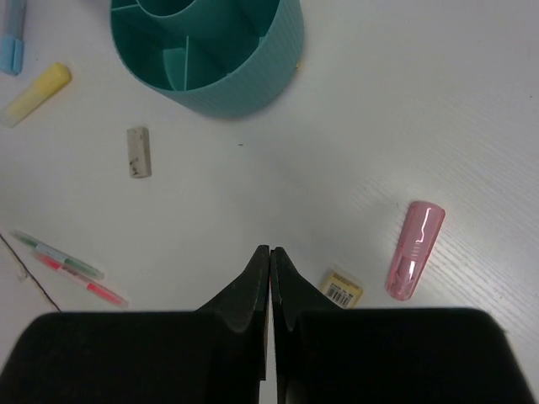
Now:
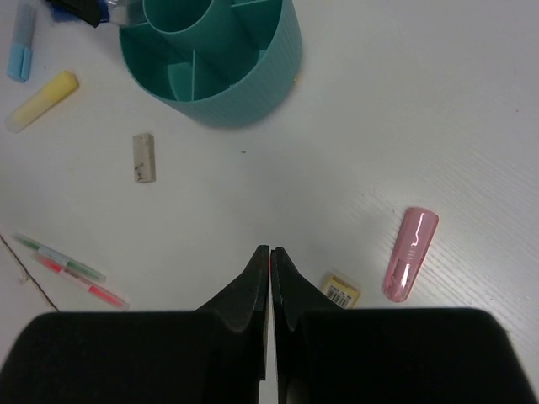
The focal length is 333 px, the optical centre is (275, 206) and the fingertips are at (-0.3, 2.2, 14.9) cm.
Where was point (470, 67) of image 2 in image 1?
[479, 52]
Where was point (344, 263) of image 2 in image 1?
[345, 259]
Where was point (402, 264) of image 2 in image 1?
[406, 261]
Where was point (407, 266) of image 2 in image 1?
[411, 263]
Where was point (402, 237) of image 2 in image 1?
[406, 233]
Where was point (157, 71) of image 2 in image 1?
[152, 58]
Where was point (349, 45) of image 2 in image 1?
[354, 31]
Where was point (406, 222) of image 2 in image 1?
[410, 217]
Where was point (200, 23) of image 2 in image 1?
[194, 6]
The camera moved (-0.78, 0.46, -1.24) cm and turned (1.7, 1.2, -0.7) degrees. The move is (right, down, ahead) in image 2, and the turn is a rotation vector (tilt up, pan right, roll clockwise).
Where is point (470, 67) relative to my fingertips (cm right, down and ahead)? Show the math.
In image 1: (479, 52)
Lens distortion: small
With the camera's turn undone = (479, 52) rotated by (-1.7, -1.2, 0.7) degrees = (469, 68)
Parallax in x = 469 - 470 = -1 px, too small to triangulate
Estimated depth: about 29.1 cm
Right of the camera: about 17.3 cm
Down from the camera: about -12.3 cm
From the fingertips = (right, down, depth) - fingertips = (17.3, -12.3, 29.1) - (-0.3, 2.2, 14.9) = (17.6, -14.5, 14.2) cm
Between the fingers? no
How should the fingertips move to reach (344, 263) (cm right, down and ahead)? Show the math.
In image 1: (345, 259)
Lens distortion: small
With the camera's turn undone = (345, 259) rotated by (-1.7, -1.2, 0.7) degrees = (337, 270)
Parallax in x = 337 - 344 = -7 px, too small to triangulate
Estimated depth: about 30.9 cm
Right of the camera = (x - centre x) * depth / focal length = (344 - 275) * 30.9 / 333 = 6.4 cm
Down from the camera = (y - centre y) * depth / focal length = (263 - 206) * 30.9 / 333 = 5.3 cm
From the fingertips = (right, down, depth) - fingertips = (6.4, 5.3, 30.9) - (-0.3, 2.2, 14.9) = (6.7, 3.1, 16.0) cm
Between the fingers? no
